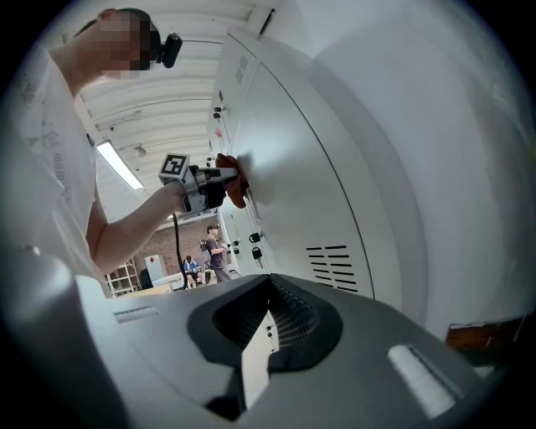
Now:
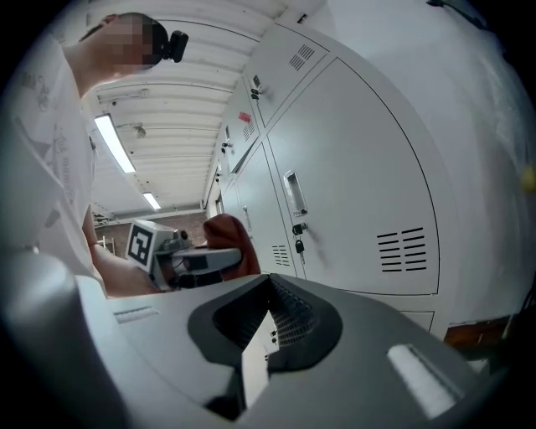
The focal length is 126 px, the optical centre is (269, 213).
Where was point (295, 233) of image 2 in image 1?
[252, 241]
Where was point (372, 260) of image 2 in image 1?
[307, 271]
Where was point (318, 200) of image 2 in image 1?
[265, 211]
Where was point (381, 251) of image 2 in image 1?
[312, 264]
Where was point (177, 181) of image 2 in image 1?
hidden
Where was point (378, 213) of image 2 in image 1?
[304, 225]
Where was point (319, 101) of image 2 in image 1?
[253, 115]
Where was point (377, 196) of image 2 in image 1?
[300, 208]
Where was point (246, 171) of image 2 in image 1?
hidden
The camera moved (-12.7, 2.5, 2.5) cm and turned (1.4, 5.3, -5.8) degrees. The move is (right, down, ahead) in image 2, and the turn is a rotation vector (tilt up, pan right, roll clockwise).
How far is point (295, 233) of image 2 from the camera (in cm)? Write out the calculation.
In image 1: (252, 241)
Lens distortion: small
Corrected for the turn = (252, 241) rotated by (-1.4, -5.3, 5.8) degrees = (237, 242)
Disparity in x = 237 - 295 = -58 px
Pixels from centre = 237 - 269 = -32 px
Depth = (focal length * move right - pixels from centre * move ahead) / disparity = (126 * (-12.7) - (-32) * 2.5) / (-58) = (-1600.2 - (-80)) / (-58) = -1520.2 / (-58) = 26.2 cm
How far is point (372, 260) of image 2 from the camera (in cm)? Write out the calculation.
In image 1: (307, 271)
Lens distortion: too large to triangulate
Depth ≈ 16.0 cm
